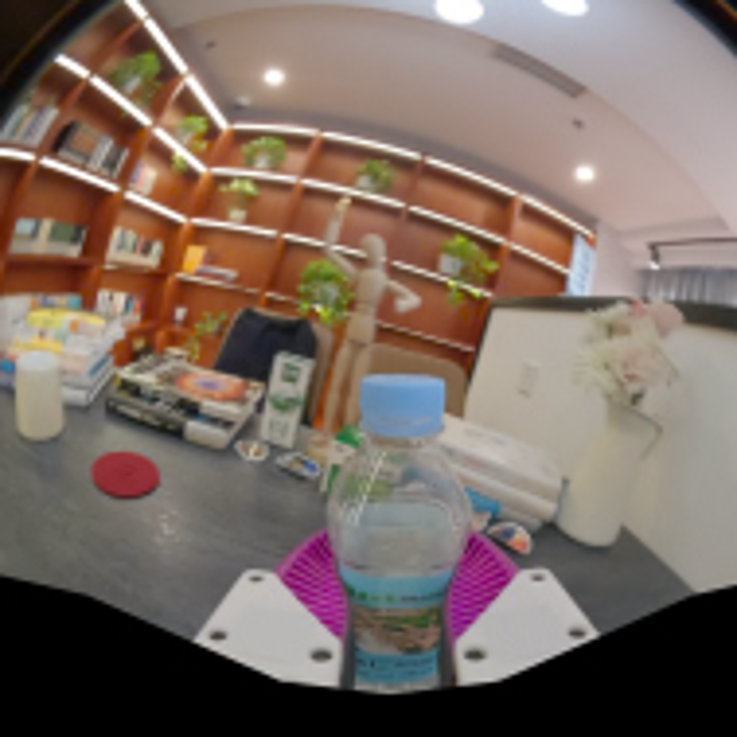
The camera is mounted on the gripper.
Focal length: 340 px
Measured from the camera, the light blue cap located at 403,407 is 0.09 m away.
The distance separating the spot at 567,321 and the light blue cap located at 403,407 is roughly 0.90 m.
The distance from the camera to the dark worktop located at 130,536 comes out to 0.21 m.
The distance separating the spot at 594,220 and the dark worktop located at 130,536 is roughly 3.32 m.
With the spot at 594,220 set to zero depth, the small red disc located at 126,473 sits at -1.99 m.
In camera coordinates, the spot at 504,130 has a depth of 1.70 m.
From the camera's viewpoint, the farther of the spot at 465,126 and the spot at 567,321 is the spot at 465,126.
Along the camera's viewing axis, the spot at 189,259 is 2.25 m out.
